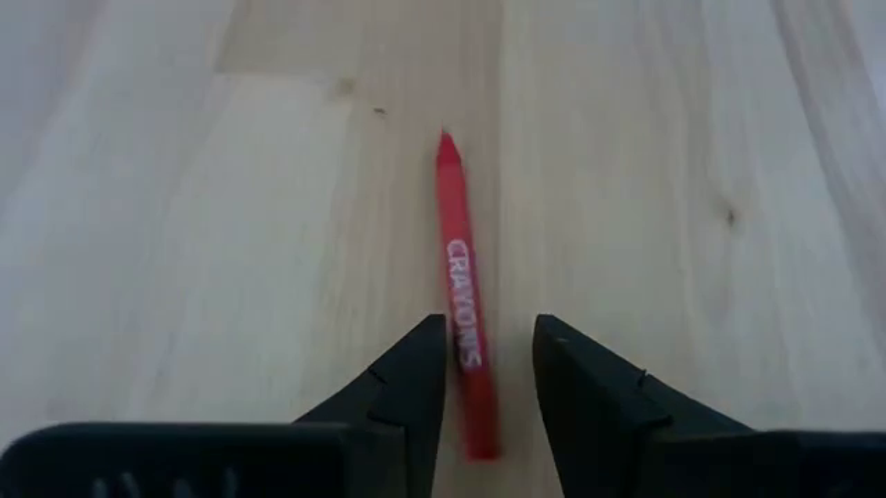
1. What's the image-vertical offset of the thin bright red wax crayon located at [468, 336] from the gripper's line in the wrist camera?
0.1cm down.
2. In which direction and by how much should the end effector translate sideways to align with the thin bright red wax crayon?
0.5cm left.
